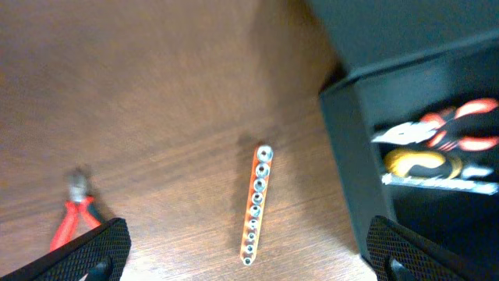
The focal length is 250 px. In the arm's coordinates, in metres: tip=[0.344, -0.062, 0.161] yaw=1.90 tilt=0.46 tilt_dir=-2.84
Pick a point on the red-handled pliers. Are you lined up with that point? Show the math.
Red-handled pliers: at (79, 204)
Spot straight below the gripper: (246, 174)
Offset right in the image ≈ -0.167 m
Offset up in the image ≈ -0.032 m
Image right, in the arm's axes = (cos(yaw), sin(yaw)) = (cos(1.90), sin(1.90)) = (-0.323, 0.946)
Image up, in the arm's axes = (-sin(yaw), cos(yaw)) = (-0.946, -0.323)
Move = offset right × image right + offset up × image up = -0.167 × (-0.323, 0.946) + (-0.032) × (-0.946, -0.323) = (0.084, -0.148) m
New position = tip + move = (0.344, -0.062) + (0.084, -0.148) = (0.428, -0.210) m
Distance to move = √(0.084² + (-0.148)²) = 0.170 m
Lined up (within 0.02 m)? 0.170 ≥ 0.02, so no
